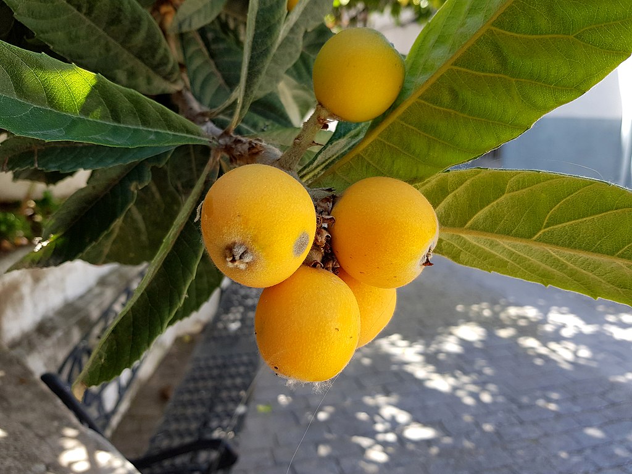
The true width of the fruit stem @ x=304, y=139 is 0.7cm.
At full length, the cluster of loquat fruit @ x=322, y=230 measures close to 12.0cm.
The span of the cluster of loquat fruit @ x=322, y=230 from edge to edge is 7.9cm.
